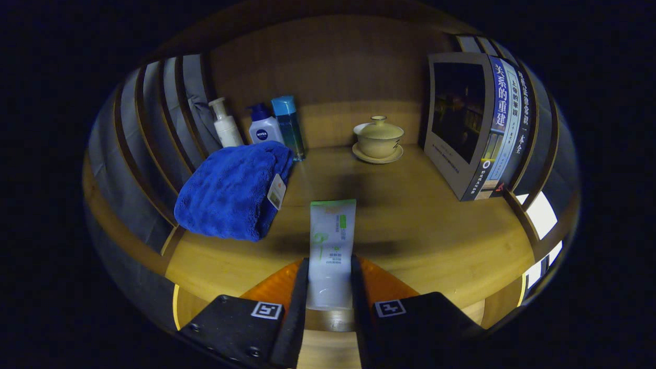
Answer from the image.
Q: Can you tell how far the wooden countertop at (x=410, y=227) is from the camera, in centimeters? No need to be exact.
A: Approx. 18 cm
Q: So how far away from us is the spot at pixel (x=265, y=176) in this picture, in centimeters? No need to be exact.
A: Approx. 23 cm
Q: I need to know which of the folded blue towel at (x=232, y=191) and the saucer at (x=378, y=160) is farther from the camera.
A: The saucer
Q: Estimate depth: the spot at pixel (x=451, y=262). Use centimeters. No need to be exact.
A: Approx. 13 cm
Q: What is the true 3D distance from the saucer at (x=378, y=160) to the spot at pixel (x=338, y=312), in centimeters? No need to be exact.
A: Approx. 27 cm
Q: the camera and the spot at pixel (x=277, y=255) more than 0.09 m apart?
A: Yes
